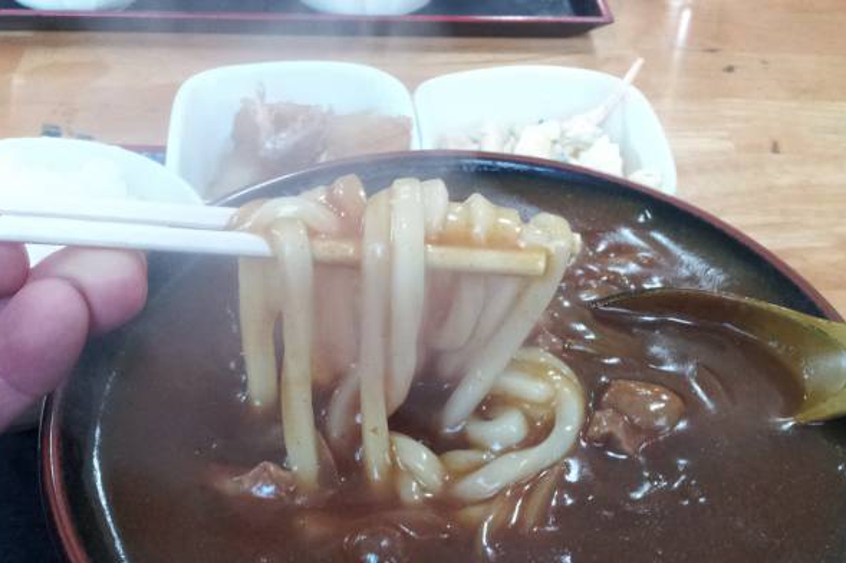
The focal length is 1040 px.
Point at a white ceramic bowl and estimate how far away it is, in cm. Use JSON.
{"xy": [543, 104], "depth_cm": 39.7}
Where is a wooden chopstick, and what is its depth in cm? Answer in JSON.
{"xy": [111, 226], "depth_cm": 21.7}
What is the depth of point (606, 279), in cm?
27.2
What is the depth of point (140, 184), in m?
0.327
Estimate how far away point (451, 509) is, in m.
0.234
